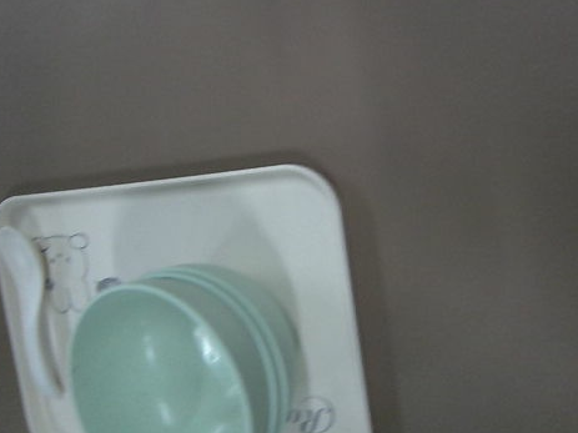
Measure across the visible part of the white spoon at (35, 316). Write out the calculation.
Real span ≈ 14.0 cm
Endpoints: (12, 228), (57, 395)
Span in the image = √((57 − 12)² + (395 − 228)²) = 173 px
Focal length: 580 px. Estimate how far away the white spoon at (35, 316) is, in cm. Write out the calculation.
Distance from the camera = focal length × real span / span in the image = 580 × 14.0 / 173 = 46.9 cm
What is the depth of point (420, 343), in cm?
35.0
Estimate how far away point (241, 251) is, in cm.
38.7
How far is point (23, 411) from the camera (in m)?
0.49
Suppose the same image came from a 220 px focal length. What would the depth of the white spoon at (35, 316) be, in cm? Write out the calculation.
Distance from the camera = focal length × real span / span in the image = 220 × 14.0 / 173 = 17.8 cm
